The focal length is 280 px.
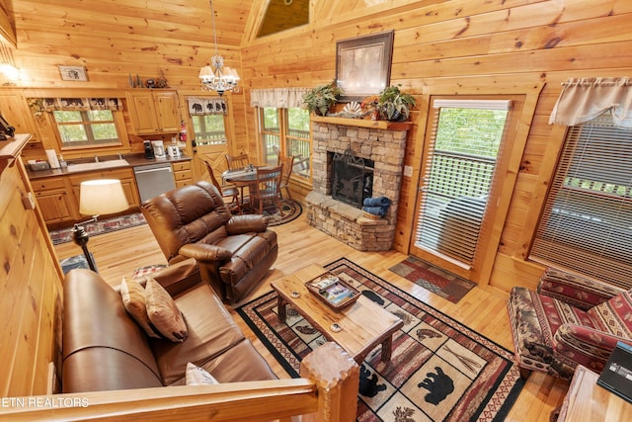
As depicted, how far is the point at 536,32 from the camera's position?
7.89ft

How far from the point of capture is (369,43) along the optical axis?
360cm

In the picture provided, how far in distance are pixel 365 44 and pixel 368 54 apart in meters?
0.13

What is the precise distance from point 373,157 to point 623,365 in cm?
291

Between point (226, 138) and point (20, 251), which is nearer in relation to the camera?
point (20, 251)

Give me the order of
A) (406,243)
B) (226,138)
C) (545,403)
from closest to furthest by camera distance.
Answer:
1. (545,403)
2. (406,243)
3. (226,138)

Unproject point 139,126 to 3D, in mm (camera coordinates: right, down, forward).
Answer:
(-3216, -1550, 5180)

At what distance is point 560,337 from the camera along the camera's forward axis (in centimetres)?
188

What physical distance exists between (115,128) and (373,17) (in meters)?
4.82

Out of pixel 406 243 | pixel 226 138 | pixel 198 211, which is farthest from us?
pixel 226 138

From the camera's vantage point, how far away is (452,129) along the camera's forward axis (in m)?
3.13

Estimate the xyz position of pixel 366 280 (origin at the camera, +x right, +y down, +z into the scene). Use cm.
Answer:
(60, 82, 336)

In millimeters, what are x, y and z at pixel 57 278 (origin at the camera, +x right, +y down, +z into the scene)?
(-1992, 518, 2189)

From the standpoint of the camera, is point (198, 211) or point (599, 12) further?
point (198, 211)

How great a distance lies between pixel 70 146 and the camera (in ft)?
16.1

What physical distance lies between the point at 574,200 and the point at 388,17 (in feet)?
8.99

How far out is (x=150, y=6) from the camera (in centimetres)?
471

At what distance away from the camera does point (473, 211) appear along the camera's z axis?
3166 mm

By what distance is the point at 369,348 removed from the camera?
1938mm

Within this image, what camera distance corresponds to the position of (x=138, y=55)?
16.6 ft

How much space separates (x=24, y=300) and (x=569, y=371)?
317 cm

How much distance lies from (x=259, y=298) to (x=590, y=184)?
10.5 ft

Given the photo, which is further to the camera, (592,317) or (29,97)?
(29,97)
